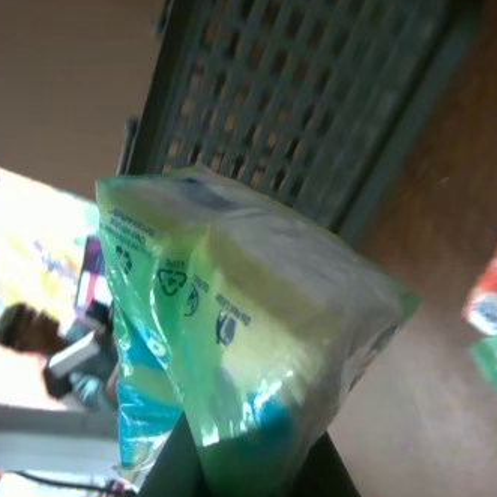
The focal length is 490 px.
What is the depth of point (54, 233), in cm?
324.1
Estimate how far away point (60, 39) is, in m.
0.835
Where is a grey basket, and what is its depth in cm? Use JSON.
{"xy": [302, 69], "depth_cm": 45.8}
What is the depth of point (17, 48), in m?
0.833
